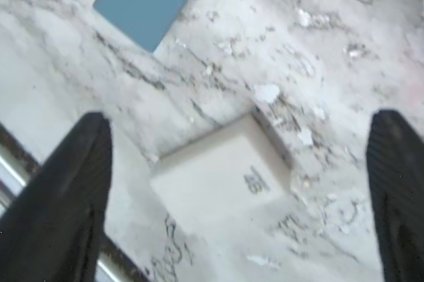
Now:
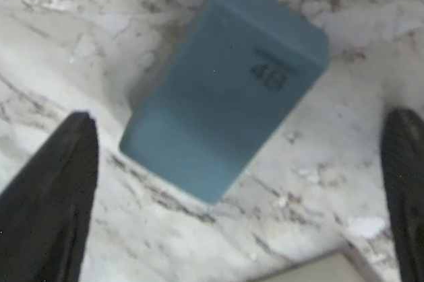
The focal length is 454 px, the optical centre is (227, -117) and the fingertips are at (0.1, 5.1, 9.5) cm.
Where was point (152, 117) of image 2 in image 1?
out of view
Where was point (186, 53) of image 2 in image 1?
out of view
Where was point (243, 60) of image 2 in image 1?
out of view
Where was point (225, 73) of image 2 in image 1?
out of view
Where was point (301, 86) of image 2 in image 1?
out of view
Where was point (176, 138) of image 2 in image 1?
out of view
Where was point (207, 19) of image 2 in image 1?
out of view
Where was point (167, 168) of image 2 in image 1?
[122, 19]
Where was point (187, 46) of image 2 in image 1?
out of view
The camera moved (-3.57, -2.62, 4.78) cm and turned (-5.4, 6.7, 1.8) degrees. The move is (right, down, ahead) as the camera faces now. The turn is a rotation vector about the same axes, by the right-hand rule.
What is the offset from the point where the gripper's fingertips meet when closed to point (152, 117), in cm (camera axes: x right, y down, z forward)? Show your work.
Match in image 1: out of view, so can't triangulate
Depth by eye: about 9.2 cm
Right of the camera: about -1.5 cm
Down from the camera: about 4.4 cm
Offset = (right, down, depth) - fingertips = (-1.5, 4.4, 9.2) - (0.1, 5.1, 9.5) = (-1.6, -0.7, -0.3) cm
Would the fingertips close on that exact spot? yes
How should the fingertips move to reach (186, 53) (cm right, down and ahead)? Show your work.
Match in image 1: out of view, so can't triangulate
Depth by eye: about 8.6 cm
Right of the camera: about -0.8 cm
Down from the camera: about 3.0 cm
Offset = (right, down, depth) - fingertips = (-0.8, 3.0, 8.6) - (0.1, 5.1, 9.5) = (-0.9, -2.1, -0.9) cm
Would the fingertips close on that exact spot? no
